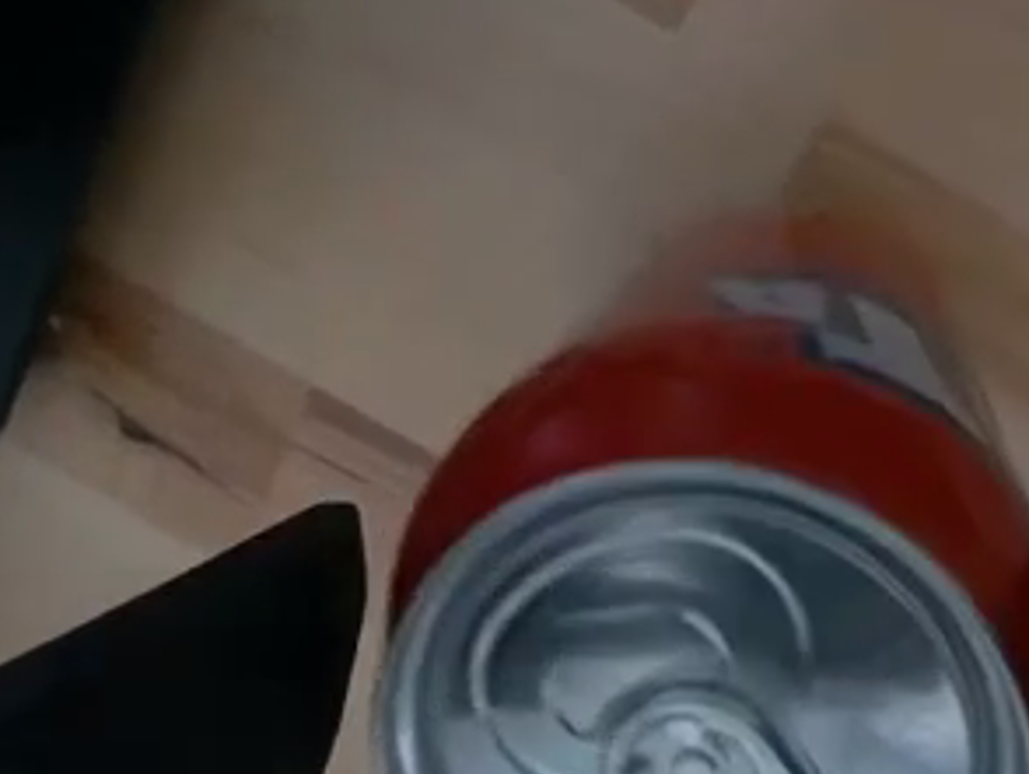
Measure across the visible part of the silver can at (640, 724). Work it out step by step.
True size ~ 5.7 cm
Edges: (379, 724), (1027, 724)
Size in pixels = 1027 - 379 = 648 px
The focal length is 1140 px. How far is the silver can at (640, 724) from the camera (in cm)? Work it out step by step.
Distance = focal length * true size / size in pixels = 1140 * 5.7 / 648 = 10.0 cm
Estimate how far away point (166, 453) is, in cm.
23.0
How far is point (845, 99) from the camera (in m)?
0.195
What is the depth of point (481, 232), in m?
0.209
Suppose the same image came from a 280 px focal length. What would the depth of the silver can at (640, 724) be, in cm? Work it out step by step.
Distance = focal length * true size / size in pixels = 280 * 5.7 / 648 = 2.5 cm
